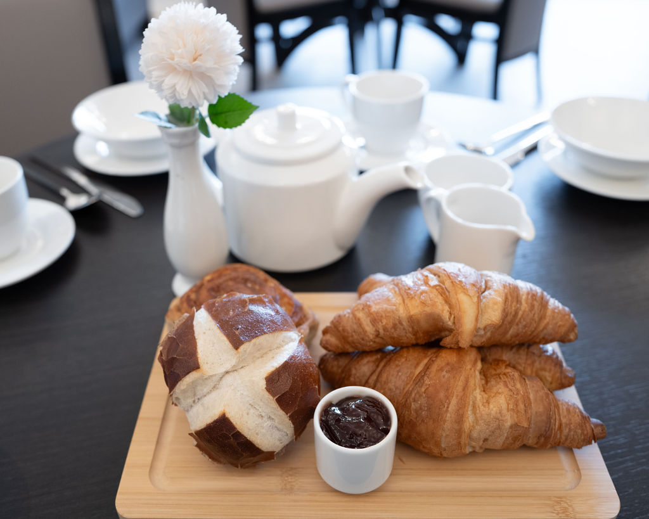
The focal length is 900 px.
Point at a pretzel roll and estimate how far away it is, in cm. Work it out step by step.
Location: (240, 378)
Edges: (213, 300), (270, 459)
Apparent span = √((270 - 213)² + (459 - 300)²) = 169 px
Physical span ≈ 10.6 cm
Distance from the camera = focal length · physical span / apparent span = 900 · 10.6 / 169 = 56.4 cm
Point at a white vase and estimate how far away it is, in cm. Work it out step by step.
Location: (191, 211)
Edges: (185, 127), (196, 280)
Apparent span = √((196 - 185)² + (280 - 127)²) = 153 px
Physical span ≈ 11.5 cm
Distance from the camera = focal length · physical span / apparent span = 900 · 11.5 / 153 = 67.6 cm
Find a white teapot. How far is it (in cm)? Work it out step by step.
Location: (298, 188)
Edges: (222, 188), (423, 184)
Apparent span = √((423 - 222)² + (188 - 184)²) = 201 px
Physical span ≈ 15.3 cm
Distance from the camera = focal length · physical span / apparent span = 900 · 15.3 / 201 = 68.5 cm
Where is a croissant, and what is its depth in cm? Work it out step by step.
Location: (463, 400)
Edges: (319, 363), (603, 435)
Apparent span = √((603 - 319)² + (435 - 363)²) = 293 px
Physical span ≈ 18.6 cm
Distance from the camera = focal length · physical span / apparent span = 900 · 18.6 / 293 = 57.1 cm
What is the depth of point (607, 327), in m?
0.670
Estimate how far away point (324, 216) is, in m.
0.692
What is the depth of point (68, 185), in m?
0.814
